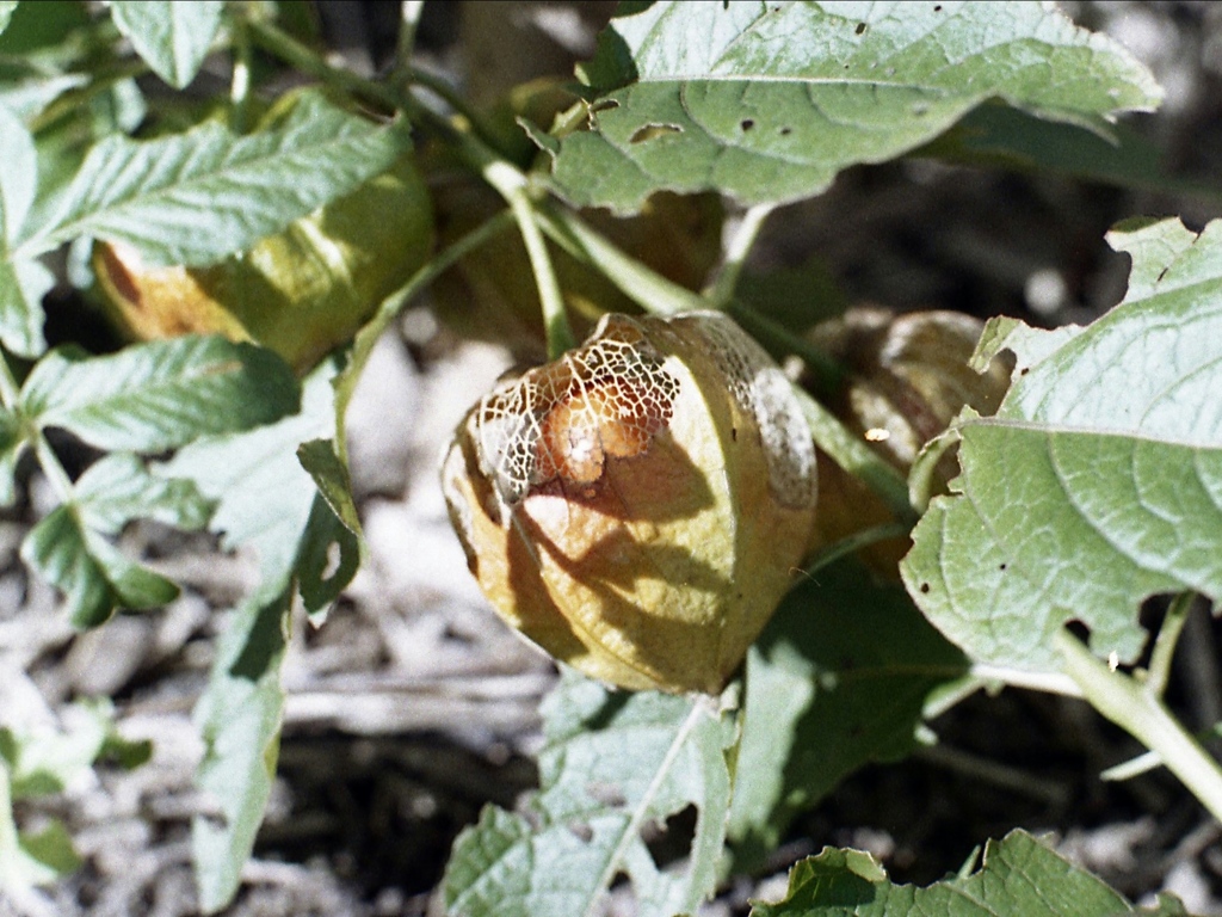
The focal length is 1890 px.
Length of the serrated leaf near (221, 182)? 0.039 m.
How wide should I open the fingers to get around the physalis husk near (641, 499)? 0.035 m.
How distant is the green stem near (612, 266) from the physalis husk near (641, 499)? 0.040 m.
